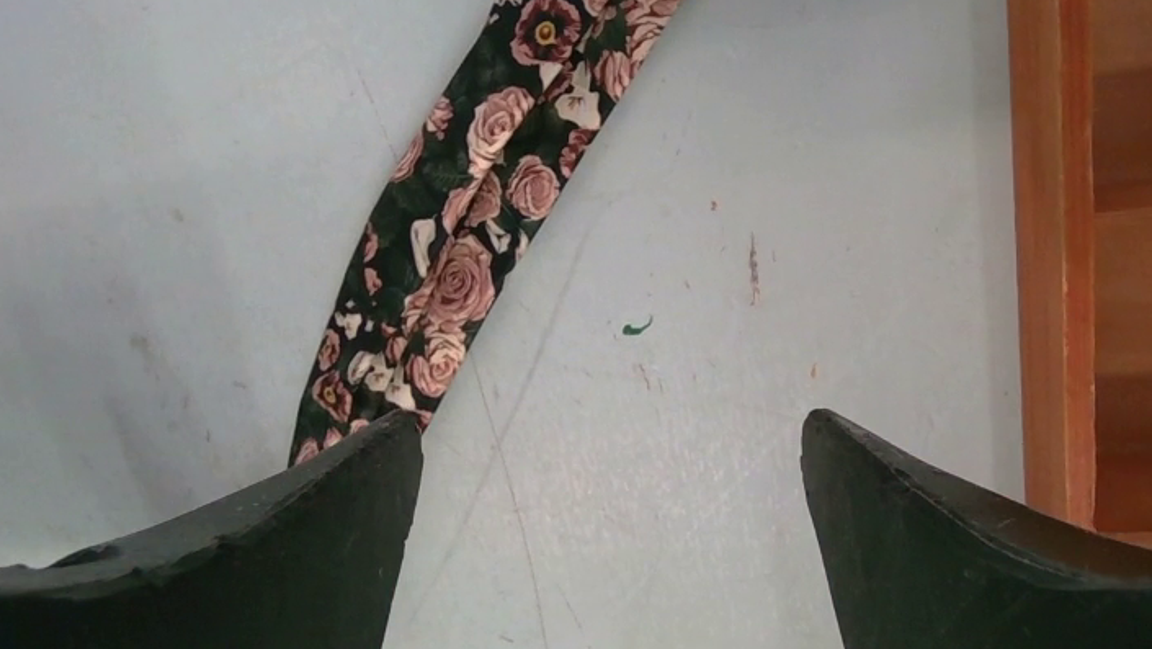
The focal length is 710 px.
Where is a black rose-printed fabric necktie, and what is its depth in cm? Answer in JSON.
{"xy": [587, 2], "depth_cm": 21.5}
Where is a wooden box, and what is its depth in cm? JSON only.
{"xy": [1151, 26], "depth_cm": 18.3}
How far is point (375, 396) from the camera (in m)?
0.285
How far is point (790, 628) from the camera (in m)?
0.272
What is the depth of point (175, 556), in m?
0.075
